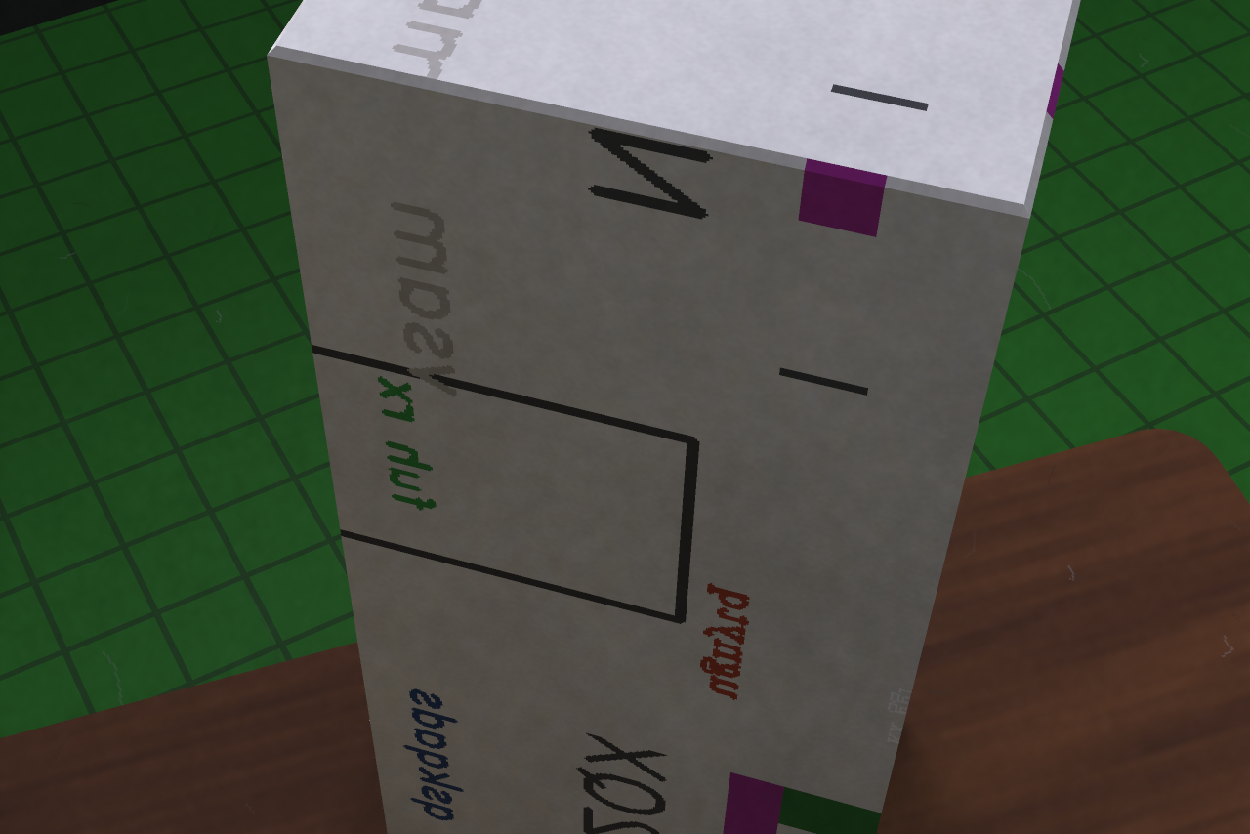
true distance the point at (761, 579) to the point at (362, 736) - 16.6 cm
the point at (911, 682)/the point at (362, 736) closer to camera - the point at (911, 682)
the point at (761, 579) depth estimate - 22.6 cm
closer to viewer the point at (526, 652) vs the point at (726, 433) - the point at (726, 433)
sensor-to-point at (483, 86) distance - 18.3 cm
